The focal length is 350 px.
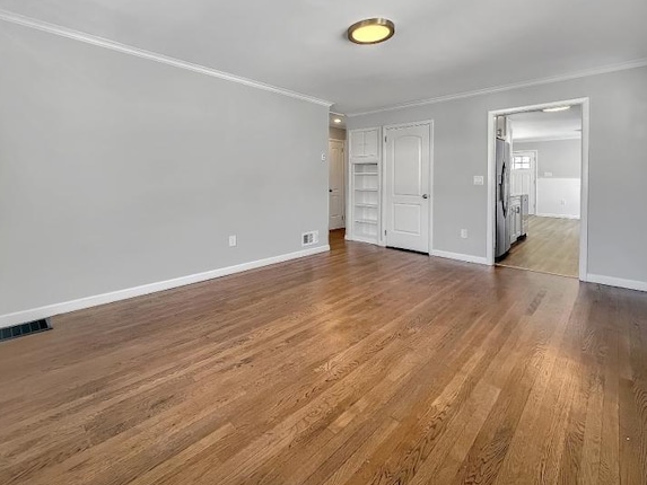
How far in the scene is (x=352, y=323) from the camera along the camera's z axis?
298 cm

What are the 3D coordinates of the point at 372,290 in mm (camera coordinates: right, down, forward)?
(523, 521, 3886)

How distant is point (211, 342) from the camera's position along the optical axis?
2.61 m

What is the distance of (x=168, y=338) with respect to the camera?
2.67m

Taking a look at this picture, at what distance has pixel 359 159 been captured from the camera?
21.6 ft

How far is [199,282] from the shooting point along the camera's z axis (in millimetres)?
4129

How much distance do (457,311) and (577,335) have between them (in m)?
0.87

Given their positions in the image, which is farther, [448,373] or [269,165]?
[269,165]

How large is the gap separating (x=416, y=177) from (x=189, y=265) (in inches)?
148

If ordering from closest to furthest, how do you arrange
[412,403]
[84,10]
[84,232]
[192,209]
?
[412,403]
[84,10]
[84,232]
[192,209]

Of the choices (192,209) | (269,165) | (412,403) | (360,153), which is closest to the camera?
(412,403)

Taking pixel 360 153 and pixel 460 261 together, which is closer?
pixel 460 261

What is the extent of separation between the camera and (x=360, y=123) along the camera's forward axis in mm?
6487

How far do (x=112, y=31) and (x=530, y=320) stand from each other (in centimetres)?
434

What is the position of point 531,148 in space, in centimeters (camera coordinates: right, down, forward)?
(656, -299, 1142)

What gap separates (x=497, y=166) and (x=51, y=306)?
217 inches

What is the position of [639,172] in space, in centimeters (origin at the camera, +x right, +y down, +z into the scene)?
(337, -76, 390)

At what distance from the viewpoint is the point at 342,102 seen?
5.62m

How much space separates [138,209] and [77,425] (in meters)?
2.32

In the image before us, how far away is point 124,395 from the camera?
1950 millimetres

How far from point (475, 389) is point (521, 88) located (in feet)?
13.7

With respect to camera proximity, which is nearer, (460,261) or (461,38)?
(461,38)

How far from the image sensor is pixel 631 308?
11.1 feet
